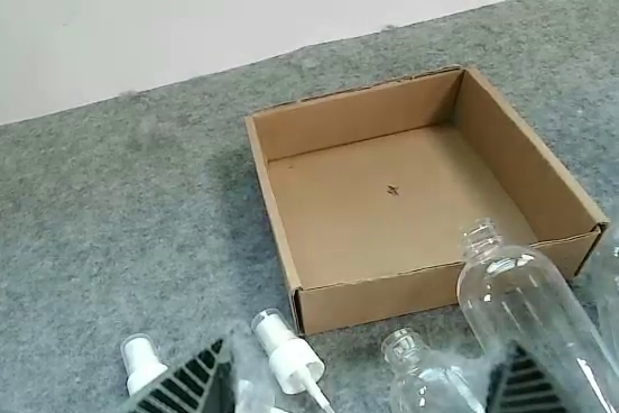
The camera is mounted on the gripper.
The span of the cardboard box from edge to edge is 151 mm.
